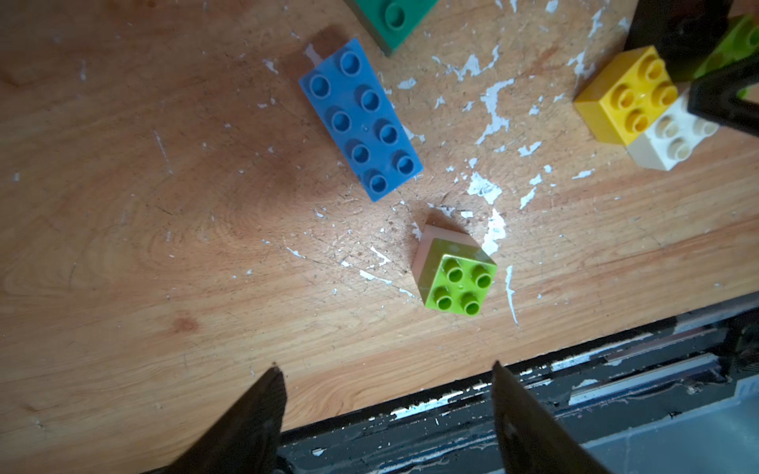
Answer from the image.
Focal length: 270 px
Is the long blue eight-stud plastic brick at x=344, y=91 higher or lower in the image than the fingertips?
higher
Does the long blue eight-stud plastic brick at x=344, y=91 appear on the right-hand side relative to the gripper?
no
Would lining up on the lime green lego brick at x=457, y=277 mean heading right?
yes
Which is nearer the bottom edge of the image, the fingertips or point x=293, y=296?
the fingertips
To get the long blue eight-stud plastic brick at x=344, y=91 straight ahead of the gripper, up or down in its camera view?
up
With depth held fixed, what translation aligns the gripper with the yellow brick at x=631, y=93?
125mm to the right and 85mm up
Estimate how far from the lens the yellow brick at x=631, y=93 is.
~135mm
